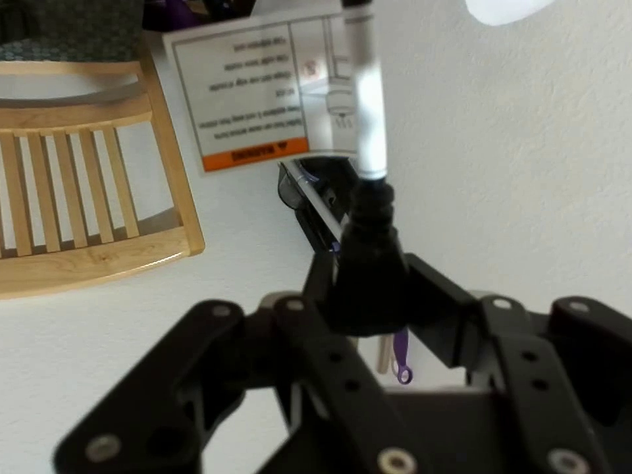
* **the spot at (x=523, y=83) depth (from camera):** 75.0 centimetres.
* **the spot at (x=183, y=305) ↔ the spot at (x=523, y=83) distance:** 67.6 centimetres.
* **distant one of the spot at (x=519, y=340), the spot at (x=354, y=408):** The spot at (x=519, y=340).
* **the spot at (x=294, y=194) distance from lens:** 113.2 centimetres.
